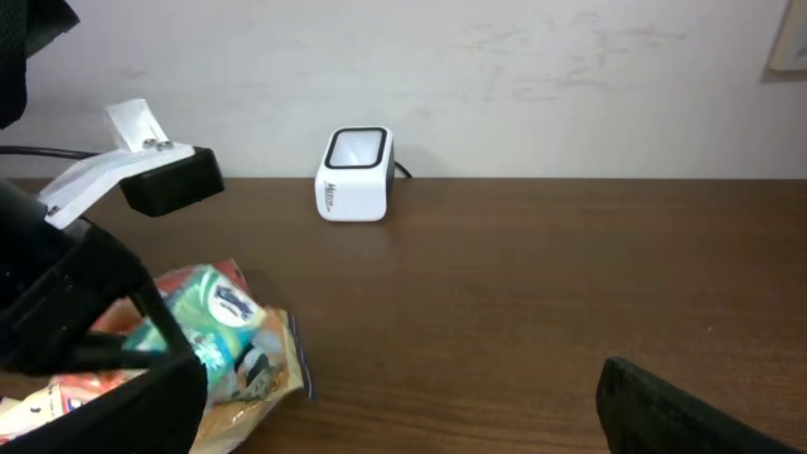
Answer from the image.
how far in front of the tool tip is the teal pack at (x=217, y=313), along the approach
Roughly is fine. 13 centimetres
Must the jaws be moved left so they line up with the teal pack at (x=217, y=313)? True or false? true
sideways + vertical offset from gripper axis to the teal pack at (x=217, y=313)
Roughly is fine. 11 centimetres to the left, 8 centimetres down
